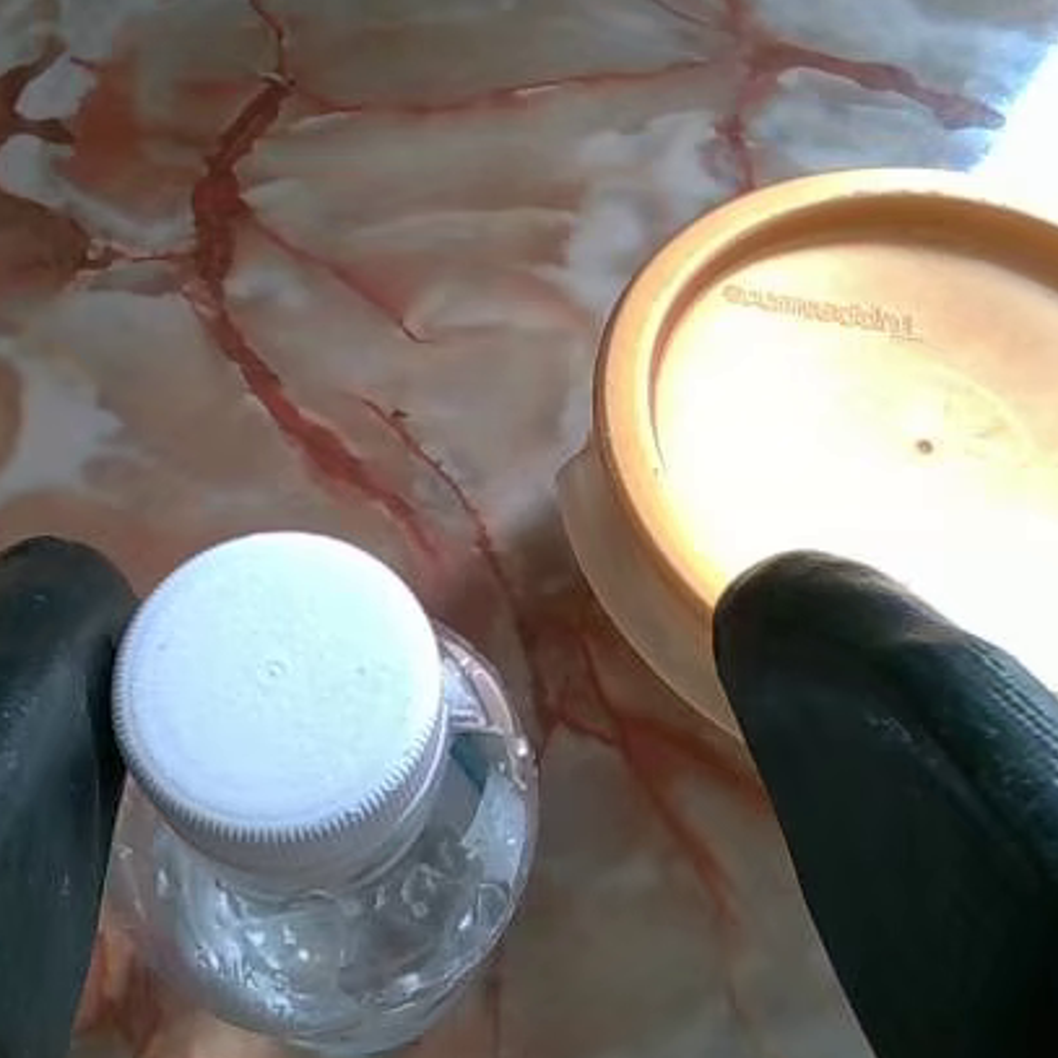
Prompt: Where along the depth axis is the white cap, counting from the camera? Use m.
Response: 0.087

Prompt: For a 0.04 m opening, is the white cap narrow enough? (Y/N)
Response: Y

